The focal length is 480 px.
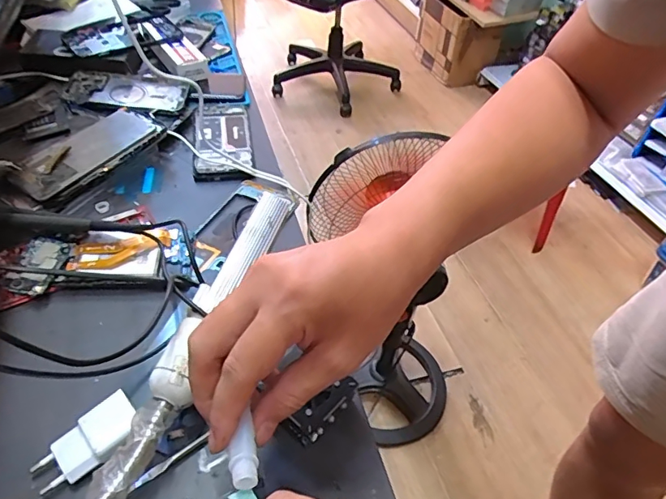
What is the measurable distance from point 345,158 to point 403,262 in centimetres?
57.9

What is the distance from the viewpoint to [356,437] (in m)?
0.363

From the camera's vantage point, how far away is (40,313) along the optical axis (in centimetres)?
40.6

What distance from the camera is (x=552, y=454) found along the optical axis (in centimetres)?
117.0

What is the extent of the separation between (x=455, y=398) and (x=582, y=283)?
615 mm

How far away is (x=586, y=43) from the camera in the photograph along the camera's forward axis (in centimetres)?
36.2

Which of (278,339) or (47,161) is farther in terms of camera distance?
(47,161)

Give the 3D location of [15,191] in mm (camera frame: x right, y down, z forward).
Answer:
(-336, -61, 488)

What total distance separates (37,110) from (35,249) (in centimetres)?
24.6

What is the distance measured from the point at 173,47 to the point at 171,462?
0.577m

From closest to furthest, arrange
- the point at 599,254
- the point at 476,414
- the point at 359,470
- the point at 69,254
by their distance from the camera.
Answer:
the point at 359,470 → the point at 69,254 → the point at 476,414 → the point at 599,254

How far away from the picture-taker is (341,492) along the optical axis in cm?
33.2

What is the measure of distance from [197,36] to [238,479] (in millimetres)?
750

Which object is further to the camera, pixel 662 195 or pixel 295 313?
pixel 662 195

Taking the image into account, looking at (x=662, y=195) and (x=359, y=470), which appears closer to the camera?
(x=359, y=470)

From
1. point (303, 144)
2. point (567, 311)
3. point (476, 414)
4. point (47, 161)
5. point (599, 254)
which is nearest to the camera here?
point (47, 161)

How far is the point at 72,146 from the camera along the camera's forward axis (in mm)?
520

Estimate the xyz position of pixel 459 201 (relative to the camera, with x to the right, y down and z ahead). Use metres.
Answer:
(0.083, -0.032, 0.327)

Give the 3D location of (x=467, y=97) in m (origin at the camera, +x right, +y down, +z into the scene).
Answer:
(0.611, -0.697, 2.269)

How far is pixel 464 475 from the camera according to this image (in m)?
1.104

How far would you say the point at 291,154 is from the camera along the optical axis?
1924 millimetres

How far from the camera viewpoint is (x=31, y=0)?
73.2cm

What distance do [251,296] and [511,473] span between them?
108.3 centimetres
